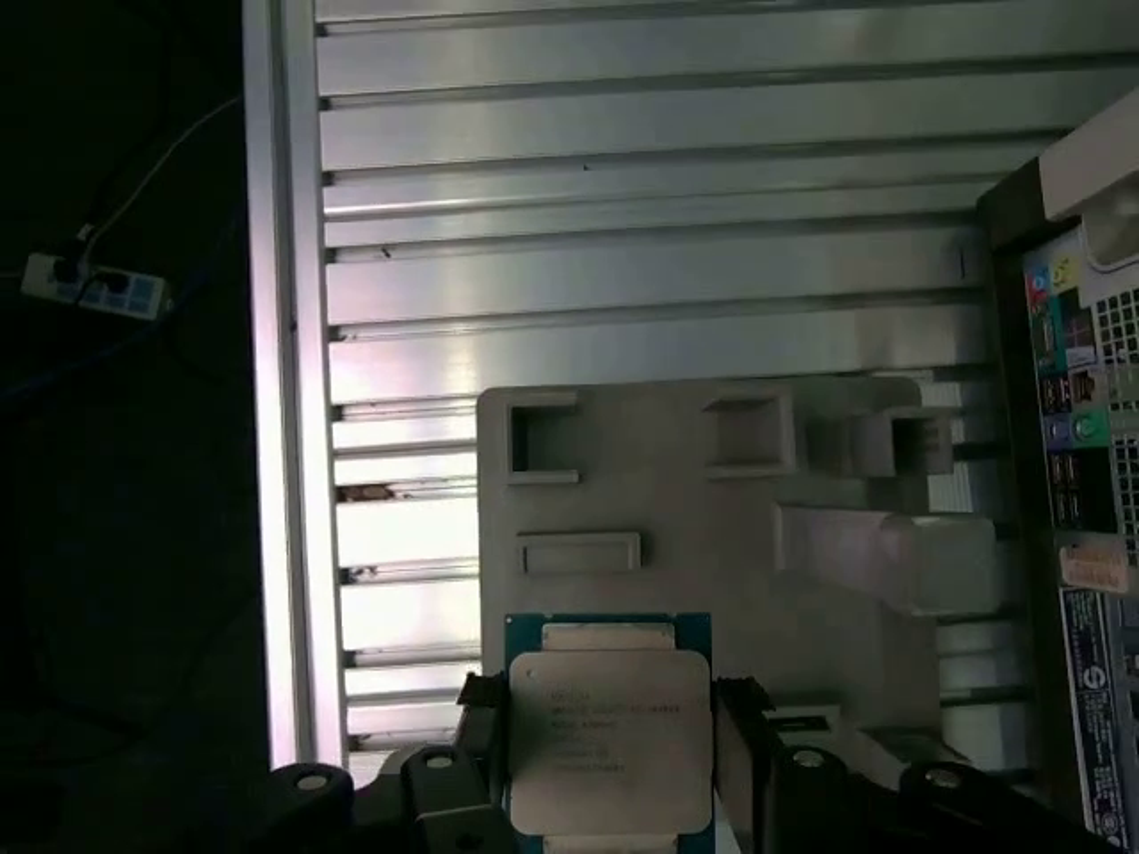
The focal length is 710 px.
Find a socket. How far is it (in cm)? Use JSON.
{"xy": [145, 298], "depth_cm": 114.9}
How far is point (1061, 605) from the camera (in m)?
0.325
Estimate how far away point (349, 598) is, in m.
0.339
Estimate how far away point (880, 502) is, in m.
0.340
